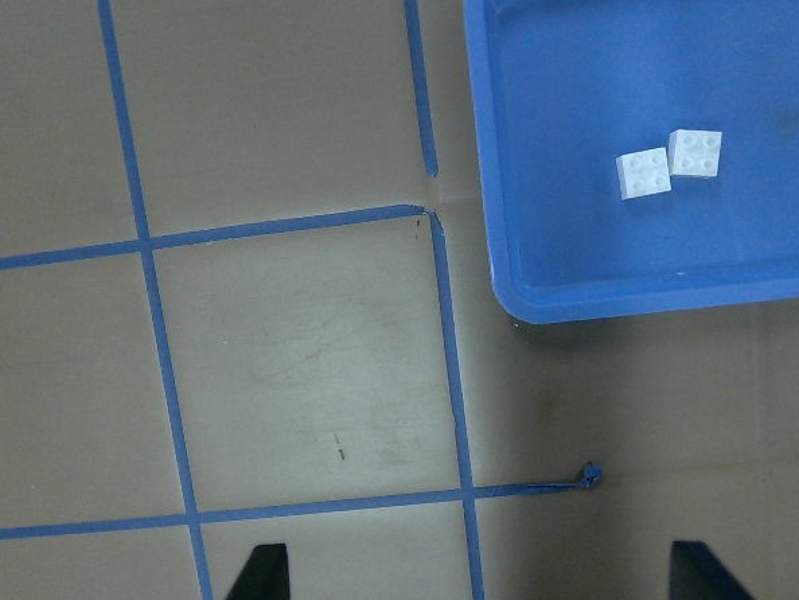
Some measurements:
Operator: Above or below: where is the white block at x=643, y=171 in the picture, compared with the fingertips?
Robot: The white block at x=643, y=171 appears above the fingertips in the picture.
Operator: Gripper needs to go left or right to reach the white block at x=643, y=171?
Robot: Pretty sure it's right.
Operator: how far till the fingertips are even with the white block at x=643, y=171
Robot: About 31.9 cm along the axis.
